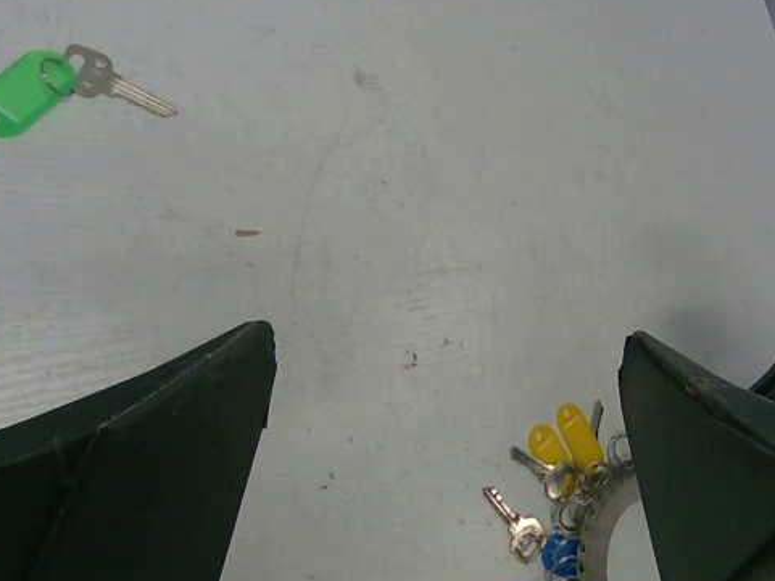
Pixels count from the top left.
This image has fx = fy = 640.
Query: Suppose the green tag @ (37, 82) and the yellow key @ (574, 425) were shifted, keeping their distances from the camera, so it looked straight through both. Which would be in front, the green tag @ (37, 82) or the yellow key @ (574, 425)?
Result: The green tag
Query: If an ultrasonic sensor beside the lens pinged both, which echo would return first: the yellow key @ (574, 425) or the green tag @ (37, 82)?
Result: The green tag
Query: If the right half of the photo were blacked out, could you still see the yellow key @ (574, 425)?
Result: No
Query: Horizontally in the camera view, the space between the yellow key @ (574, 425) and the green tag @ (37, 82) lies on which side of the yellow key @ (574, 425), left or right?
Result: Left
